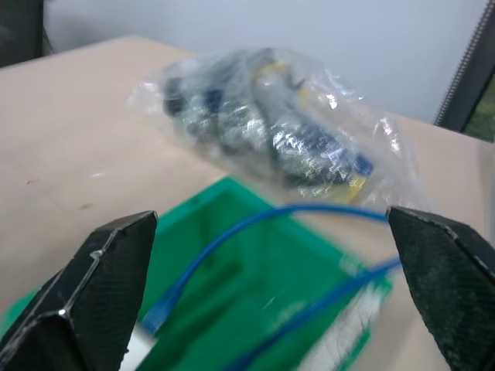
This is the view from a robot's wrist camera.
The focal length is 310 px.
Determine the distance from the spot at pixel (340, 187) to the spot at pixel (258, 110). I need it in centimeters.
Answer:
11.6 cm
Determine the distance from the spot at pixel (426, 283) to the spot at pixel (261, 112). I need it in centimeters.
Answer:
26.7 cm
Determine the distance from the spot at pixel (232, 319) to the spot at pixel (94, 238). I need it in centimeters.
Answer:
15.3 cm
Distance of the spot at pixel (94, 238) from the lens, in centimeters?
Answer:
7.2 cm
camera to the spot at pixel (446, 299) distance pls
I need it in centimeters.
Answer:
7.1 cm
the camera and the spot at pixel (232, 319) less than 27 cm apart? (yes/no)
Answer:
yes
